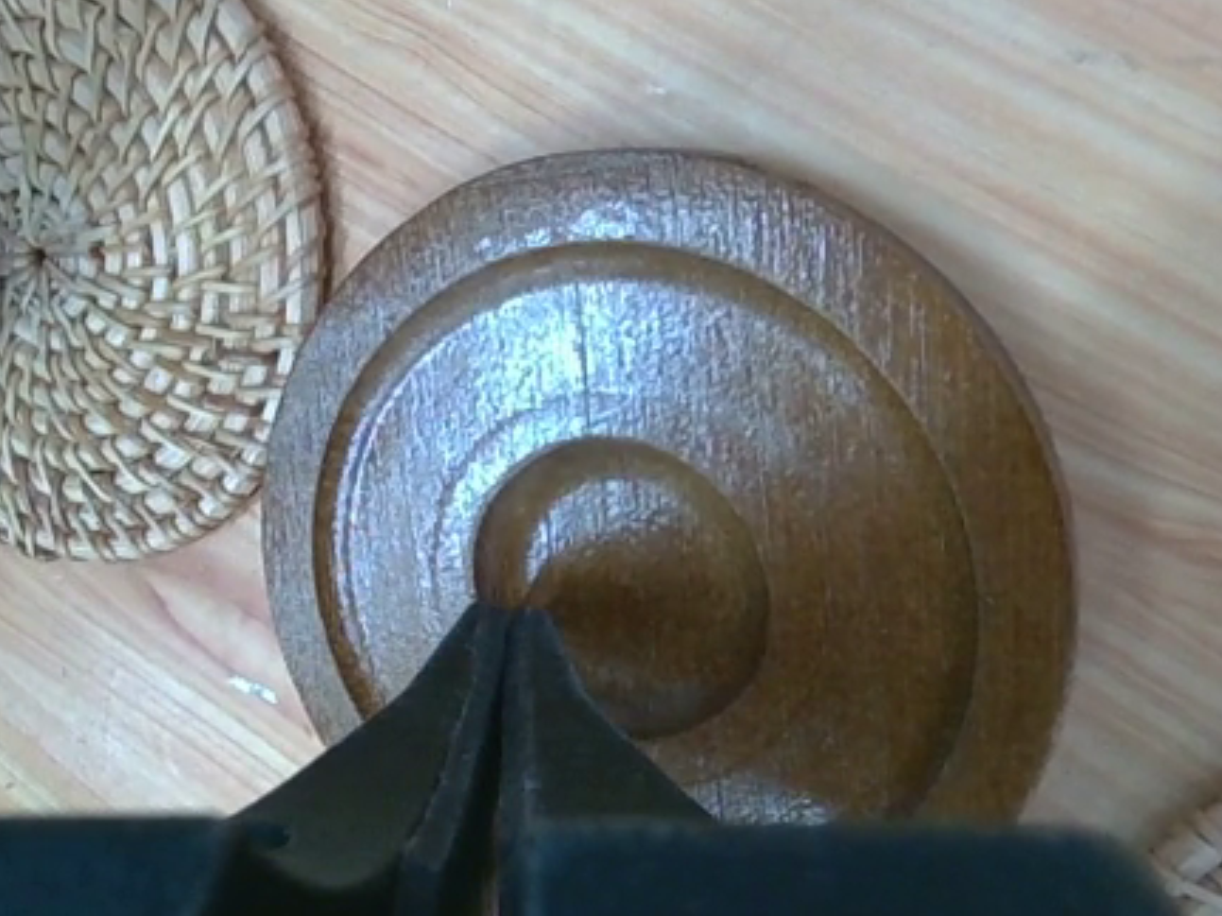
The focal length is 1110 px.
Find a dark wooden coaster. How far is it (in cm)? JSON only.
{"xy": [650, 395], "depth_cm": 13.5}
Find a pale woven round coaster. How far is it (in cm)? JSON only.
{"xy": [63, 97], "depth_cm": 16.6}
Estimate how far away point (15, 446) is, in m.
0.189
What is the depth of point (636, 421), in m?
0.137
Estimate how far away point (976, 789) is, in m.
0.130
